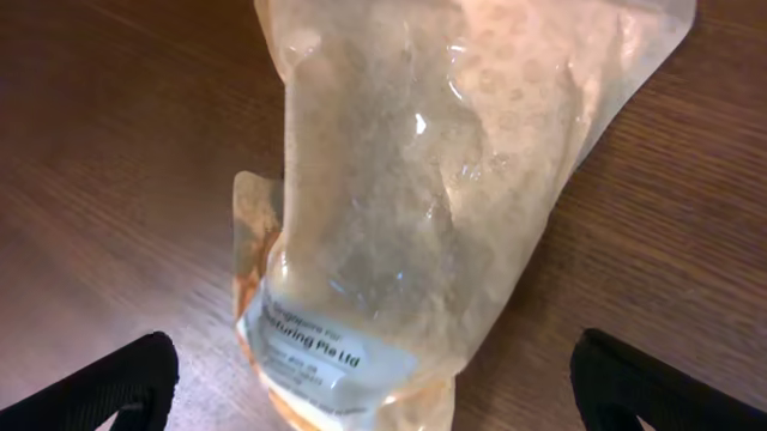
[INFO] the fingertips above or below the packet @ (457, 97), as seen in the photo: below
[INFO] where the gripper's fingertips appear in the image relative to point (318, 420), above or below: above
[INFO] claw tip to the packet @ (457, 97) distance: 3.0 inches
